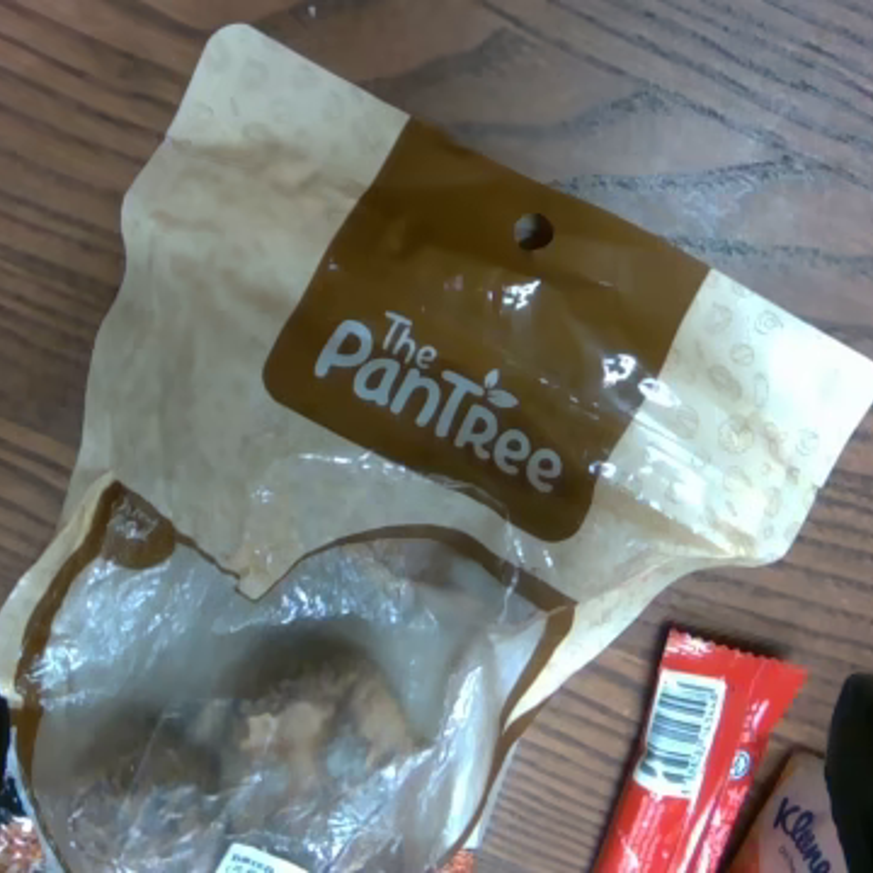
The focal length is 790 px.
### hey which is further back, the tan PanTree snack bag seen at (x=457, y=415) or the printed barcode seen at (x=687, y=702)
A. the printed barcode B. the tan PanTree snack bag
A

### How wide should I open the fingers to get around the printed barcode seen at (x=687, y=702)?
1.5 cm.

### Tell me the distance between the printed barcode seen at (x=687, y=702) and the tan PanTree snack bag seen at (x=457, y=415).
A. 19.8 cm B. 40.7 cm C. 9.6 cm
C

